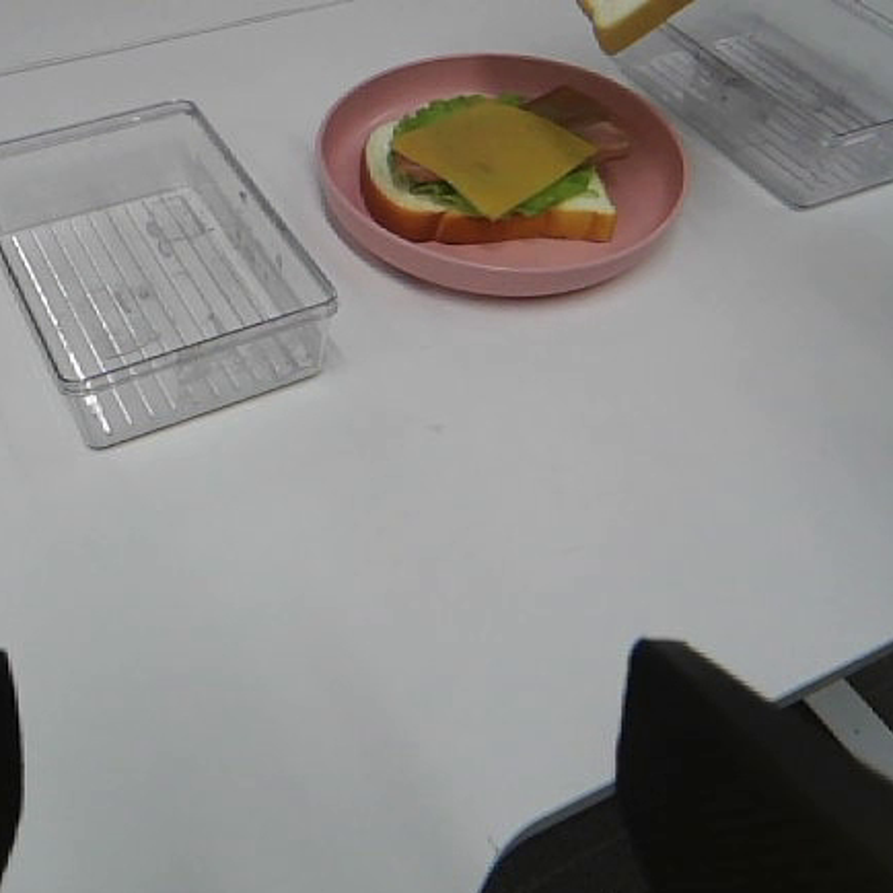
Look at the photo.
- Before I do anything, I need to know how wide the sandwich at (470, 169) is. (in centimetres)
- Roughly 13.4 centimetres.
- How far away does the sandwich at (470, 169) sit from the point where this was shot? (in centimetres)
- Somewhere near 55.8 centimetres.
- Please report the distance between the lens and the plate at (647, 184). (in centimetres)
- Its depth is about 58.6 centimetres.
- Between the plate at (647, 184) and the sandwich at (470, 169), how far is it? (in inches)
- About 4.3 inches apart.
